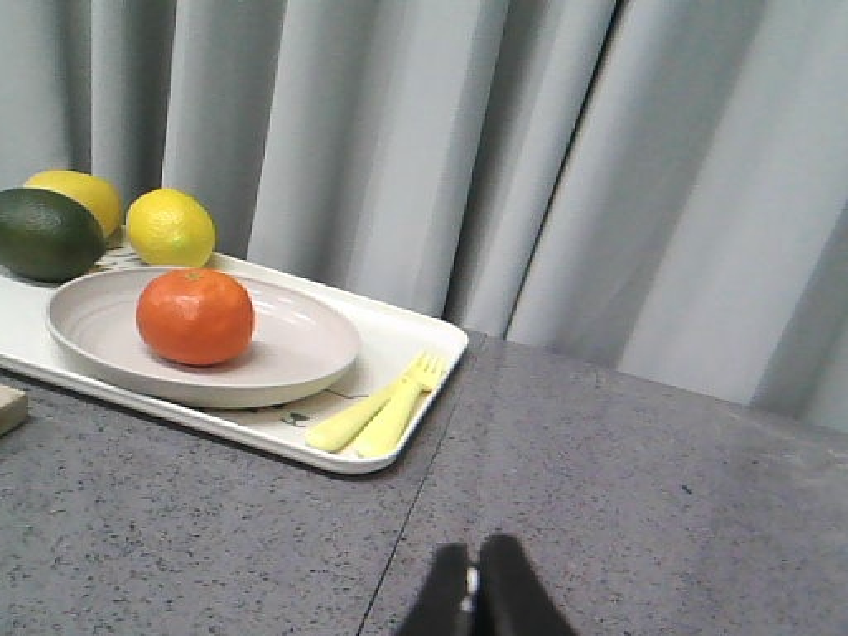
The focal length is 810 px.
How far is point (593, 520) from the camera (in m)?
0.485
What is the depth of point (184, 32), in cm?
65.5
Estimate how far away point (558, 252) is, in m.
0.681
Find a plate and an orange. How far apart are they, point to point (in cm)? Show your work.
Plate: at (305, 343), depth ≈ 64.0 cm
Orange: at (196, 315), depth ≈ 51.6 cm
Offset in the image plane ≈ 4.3 cm
Depth offset = 64.0 - 51.6 = 12.4 cm
Distance = √(offset in the image plane² + depth offset²) = √(4.3² + 12.4²) = 13.1 cm
